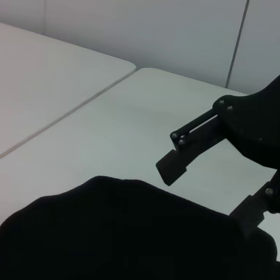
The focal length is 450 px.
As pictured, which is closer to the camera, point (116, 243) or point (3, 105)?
point (116, 243)

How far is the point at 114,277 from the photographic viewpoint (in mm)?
354

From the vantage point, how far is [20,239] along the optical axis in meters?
0.373

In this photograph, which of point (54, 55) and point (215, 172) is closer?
point (215, 172)

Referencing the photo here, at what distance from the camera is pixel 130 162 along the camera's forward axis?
0.534 metres

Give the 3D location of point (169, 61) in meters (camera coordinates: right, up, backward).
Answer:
(0.056, 0.150, -0.856)

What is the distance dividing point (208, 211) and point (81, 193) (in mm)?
125

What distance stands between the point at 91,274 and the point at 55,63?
1.617 feet

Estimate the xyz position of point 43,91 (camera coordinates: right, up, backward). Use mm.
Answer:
(-139, 71, -668)

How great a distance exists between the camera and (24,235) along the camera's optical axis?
1.239 ft

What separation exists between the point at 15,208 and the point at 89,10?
535mm

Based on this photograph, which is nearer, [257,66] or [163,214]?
[163,214]

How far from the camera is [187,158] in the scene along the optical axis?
0.314 m

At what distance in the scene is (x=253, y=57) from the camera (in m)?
0.801

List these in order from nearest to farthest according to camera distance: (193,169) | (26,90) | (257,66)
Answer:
1. (193,169)
2. (26,90)
3. (257,66)

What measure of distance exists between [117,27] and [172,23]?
107 millimetres

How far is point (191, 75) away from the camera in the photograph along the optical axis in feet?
2.801

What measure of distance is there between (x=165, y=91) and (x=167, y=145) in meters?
0.187

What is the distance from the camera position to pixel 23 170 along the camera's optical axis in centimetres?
48.5

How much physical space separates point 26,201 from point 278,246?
249 millimetres

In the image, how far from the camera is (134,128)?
61.3 cm

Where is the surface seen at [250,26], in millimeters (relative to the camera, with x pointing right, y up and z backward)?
(192, 198, -782)

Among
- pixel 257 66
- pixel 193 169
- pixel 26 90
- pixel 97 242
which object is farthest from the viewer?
pixel 257 66
